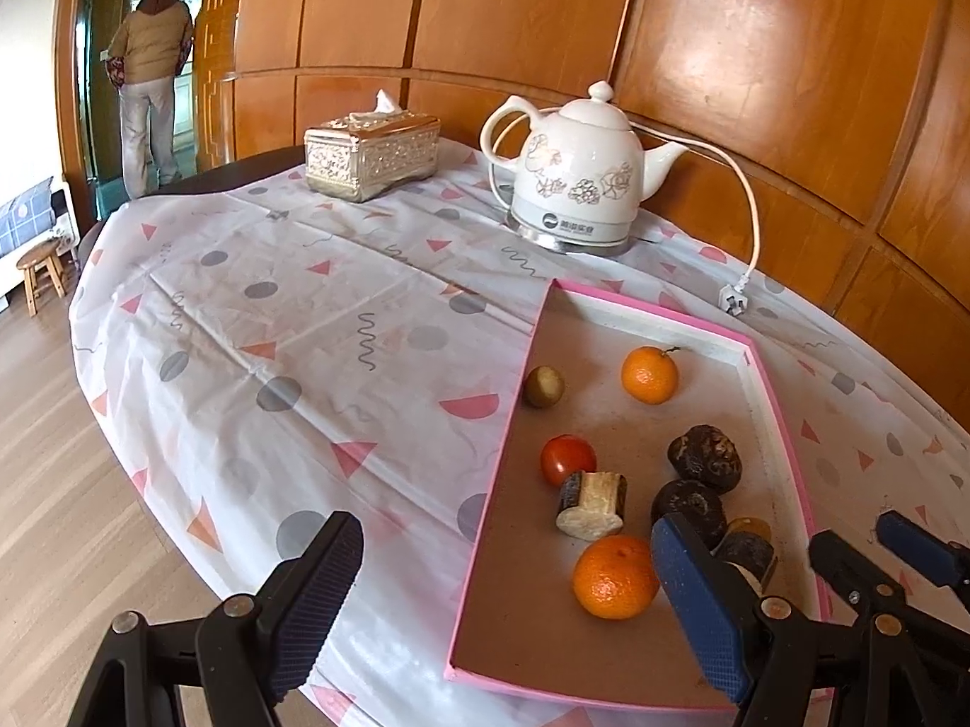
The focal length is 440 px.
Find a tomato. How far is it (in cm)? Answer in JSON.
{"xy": [568, 459], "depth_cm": 21.6}
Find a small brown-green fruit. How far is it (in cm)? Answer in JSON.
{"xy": [543, 386], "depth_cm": 25.4}
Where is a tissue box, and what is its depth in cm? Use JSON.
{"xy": [372, 153], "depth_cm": 46.1}
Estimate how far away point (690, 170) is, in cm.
46.9
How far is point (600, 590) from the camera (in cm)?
16.1
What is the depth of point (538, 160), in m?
0.411
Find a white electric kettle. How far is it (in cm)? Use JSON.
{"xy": [581, 177], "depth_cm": 39.9}
